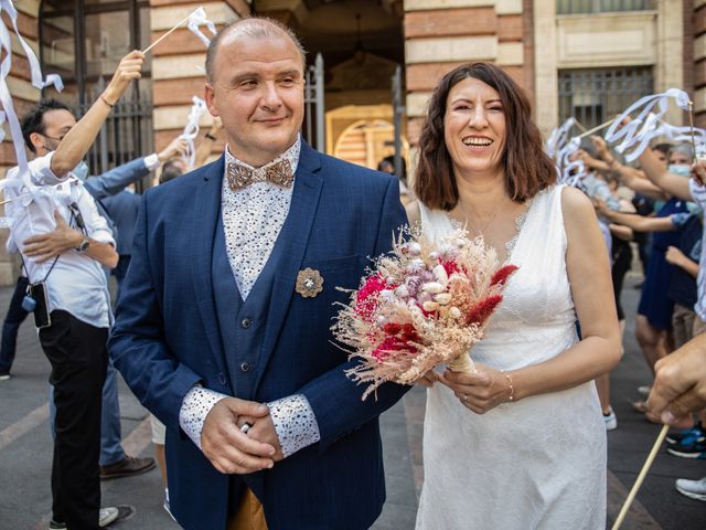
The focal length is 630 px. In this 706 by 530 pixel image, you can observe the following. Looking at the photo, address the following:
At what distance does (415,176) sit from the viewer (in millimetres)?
2527

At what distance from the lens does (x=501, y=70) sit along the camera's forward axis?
2.35 meters

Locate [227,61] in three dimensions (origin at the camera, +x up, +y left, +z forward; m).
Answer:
(0.61, 0.37, 1.88)

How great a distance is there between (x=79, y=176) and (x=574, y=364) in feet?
10.2

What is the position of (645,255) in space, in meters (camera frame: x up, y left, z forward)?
(0.13, -4.21, 9.08)

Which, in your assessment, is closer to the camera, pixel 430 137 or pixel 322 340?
pixel 322 340

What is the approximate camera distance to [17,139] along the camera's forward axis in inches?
97.2

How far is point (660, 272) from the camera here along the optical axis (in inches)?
211

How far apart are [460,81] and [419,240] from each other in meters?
0.96

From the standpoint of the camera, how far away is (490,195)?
238cm

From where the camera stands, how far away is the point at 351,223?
6.23 ft

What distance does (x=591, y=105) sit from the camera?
11.0 m

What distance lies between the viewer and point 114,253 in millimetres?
3652

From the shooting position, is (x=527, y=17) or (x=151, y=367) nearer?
(x=151, y=367)

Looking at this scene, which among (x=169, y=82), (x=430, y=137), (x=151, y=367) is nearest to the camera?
(x=151, y=367)

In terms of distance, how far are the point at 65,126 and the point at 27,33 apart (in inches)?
408

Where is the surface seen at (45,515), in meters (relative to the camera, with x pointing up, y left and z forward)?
(-1.48, 1.82, 3.73)

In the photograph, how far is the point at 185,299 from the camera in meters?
1.92

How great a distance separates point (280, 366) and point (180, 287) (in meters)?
0.40

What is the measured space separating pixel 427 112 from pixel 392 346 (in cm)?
130

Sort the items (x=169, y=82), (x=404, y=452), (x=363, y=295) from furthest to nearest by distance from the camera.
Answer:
(x=169, y=82), (x=404, y=452), (x=363, y=295)

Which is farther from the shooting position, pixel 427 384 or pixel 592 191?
pixel 592 191

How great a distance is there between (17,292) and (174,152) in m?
2.36
